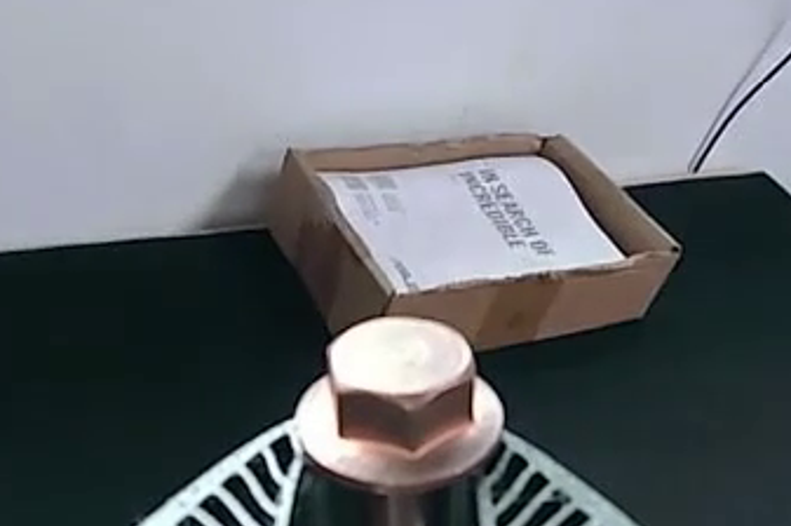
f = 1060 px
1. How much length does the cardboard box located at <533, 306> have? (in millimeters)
197 mm
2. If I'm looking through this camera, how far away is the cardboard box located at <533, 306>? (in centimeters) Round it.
52 cm
